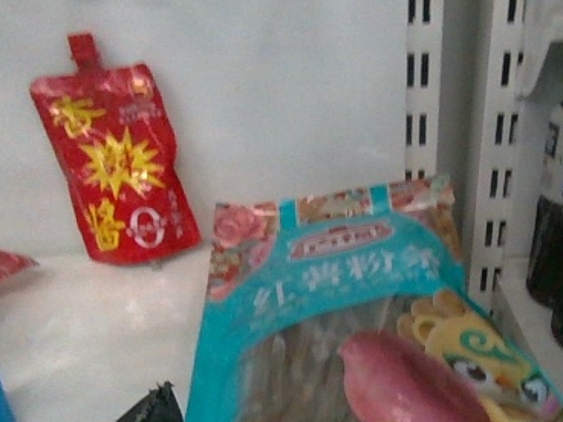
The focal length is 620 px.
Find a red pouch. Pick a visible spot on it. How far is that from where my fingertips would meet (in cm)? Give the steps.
Where the fingertips would meet: at (425, 414), depth ≈ 10.0 cm
Red pouch: at (107, 127), depth ≈ 46.7 cm
Ahead = object depth - fingertip depth = 46.7 - 10.0 = 36.7 cm
Right of the fingertips ≈ -21.0 cm
Down from the fingertips ≈ -13.7 cm
Straight-line distance = √(ahead² + right² + down²) = √(36.7² + (-21.0)² + (-13.7)²) = 44.4 cm
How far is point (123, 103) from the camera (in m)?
0.46
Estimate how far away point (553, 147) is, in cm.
48.3
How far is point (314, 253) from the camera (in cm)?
43.0
